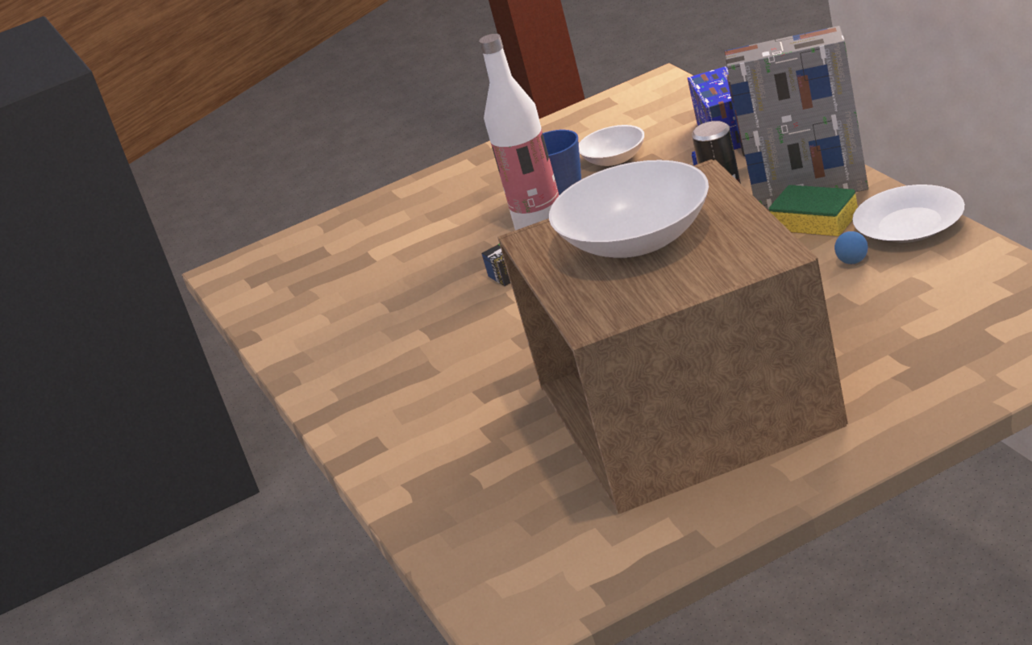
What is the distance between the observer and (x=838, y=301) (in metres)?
2.238

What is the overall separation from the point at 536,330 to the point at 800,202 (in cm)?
45.2

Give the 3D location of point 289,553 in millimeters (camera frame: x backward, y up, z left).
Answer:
(-3456, -452, 444)

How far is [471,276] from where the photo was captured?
2.533 m

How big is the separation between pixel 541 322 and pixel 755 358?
345 millimetres

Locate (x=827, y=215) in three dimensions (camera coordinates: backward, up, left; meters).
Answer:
(-2.362, 0.143, -0.417)

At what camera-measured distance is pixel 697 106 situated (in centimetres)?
270.7

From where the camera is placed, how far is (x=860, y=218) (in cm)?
236.5

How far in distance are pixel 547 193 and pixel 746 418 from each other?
2.279 feet

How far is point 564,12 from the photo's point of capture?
5553mm

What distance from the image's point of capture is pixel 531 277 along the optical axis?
6.632 ft

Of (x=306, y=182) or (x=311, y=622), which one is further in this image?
(x=306, y=182)

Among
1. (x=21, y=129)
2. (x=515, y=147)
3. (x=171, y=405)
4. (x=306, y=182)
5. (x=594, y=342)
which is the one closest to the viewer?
(x=594, y=342)

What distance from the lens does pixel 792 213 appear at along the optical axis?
7.849ft

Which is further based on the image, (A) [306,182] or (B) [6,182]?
(A) [306,182]

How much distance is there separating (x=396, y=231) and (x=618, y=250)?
32.01 inches

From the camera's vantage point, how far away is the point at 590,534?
1958 millimetres
